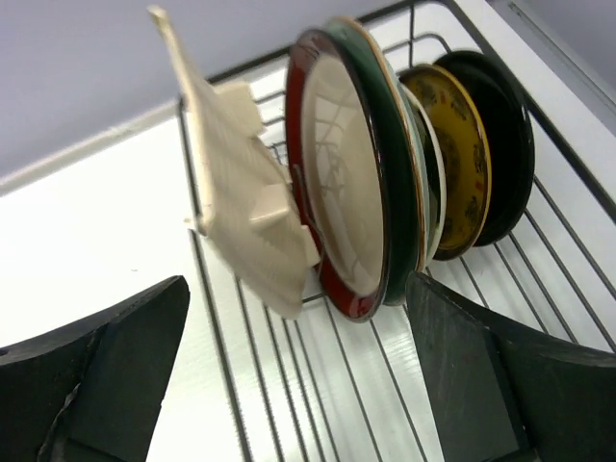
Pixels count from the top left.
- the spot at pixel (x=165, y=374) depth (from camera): 0.126 m
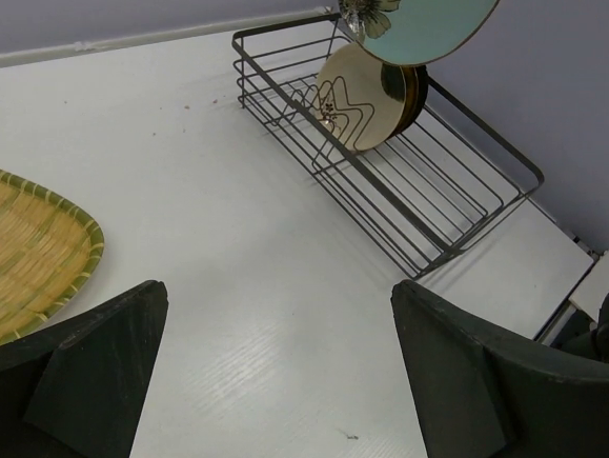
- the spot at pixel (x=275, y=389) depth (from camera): 0.404 m
